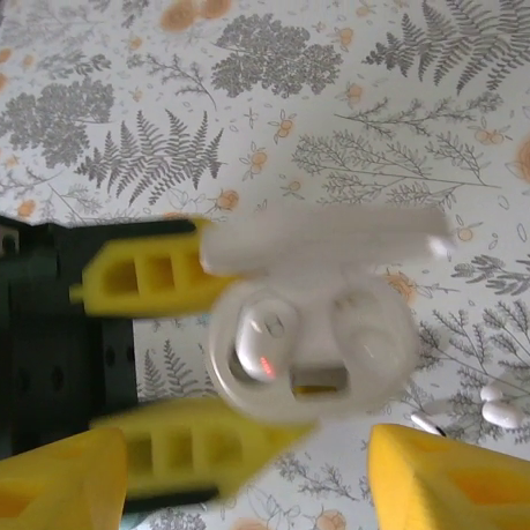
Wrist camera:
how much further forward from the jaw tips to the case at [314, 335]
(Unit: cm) 3.2
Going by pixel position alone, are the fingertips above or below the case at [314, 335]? below
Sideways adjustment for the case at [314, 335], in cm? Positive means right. 1.8
